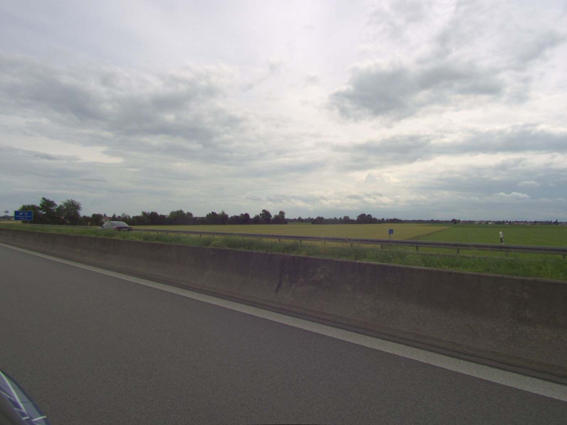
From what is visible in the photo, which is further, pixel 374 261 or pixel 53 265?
pixel 53 265

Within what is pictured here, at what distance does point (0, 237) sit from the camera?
2368cm

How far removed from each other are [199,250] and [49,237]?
38.0ft

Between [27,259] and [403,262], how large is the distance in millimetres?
13813

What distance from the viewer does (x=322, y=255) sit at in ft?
19.1

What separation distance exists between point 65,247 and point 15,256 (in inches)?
83.4

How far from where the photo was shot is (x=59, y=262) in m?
12.2

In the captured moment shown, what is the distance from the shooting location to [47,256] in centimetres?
1428

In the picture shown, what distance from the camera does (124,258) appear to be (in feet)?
33.4

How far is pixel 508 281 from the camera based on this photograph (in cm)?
369

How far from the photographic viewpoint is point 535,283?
11.6ft

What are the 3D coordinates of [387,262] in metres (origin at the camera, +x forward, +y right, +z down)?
(4.68, 1.39, 0.65)

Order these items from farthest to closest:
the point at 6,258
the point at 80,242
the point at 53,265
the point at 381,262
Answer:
the point at 6,258, the point at 80,242, the point at 53,265, the point at 381,262

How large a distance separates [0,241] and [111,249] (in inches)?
692

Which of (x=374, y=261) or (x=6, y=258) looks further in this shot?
(x=6, y=258)

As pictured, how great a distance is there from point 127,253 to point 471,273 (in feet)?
29.1

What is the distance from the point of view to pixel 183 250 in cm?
808

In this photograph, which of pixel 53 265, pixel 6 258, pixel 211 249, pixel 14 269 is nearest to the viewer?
pixel 211 249

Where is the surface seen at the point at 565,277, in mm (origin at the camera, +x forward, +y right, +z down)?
(3558, 2886, 641)

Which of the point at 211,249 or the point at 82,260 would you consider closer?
the point at 211,249

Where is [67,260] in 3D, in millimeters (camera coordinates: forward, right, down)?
(12890, -7732, 1652)

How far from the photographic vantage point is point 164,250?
868 cm

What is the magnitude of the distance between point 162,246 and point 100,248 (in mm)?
3968
